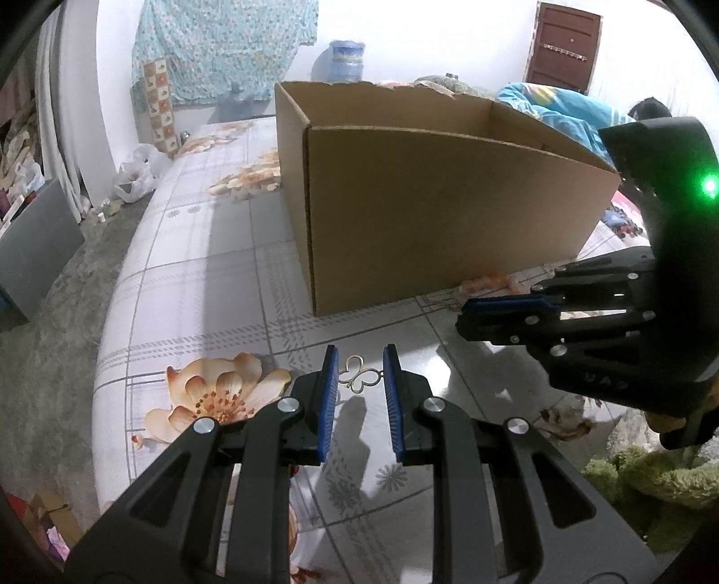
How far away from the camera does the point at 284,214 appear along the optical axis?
0.778ft

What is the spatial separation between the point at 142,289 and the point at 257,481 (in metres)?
0.19

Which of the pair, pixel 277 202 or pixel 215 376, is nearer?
pixel 215 376

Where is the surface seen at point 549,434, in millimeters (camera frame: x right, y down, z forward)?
(112, 87, 119)

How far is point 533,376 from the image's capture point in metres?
0.15

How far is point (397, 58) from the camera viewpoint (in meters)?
1.56

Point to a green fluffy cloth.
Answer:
(652, 485)

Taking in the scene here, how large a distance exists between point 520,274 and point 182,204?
0.34 metres

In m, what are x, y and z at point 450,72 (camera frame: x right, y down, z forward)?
(0.755, -1.834, 1.723)

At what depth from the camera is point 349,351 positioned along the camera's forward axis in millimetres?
152

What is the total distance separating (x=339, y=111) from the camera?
10.01 inches

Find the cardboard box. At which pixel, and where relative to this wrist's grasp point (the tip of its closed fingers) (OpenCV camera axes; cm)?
(450, 215), offset (4.6, -7.2, 0.3)

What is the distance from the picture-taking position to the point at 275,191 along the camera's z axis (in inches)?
10.52

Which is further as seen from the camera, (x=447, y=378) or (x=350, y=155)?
(x=447, y=378)

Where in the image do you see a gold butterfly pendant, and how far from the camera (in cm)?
[360,380], 14.1 cm

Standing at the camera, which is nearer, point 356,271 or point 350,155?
point 350,155

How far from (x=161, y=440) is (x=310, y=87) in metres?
0.32

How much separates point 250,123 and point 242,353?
1.744 ft

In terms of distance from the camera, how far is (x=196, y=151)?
1.164ft

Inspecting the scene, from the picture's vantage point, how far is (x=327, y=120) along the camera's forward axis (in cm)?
25.8
